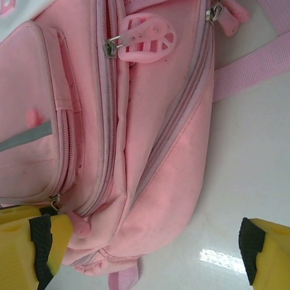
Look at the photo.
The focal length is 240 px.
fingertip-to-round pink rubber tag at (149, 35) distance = 12.7 centimetres
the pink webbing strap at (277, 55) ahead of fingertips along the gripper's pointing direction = 12.5 centimetres
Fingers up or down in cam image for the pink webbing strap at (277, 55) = up
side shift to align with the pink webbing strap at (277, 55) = 10.1 centimetres to the right
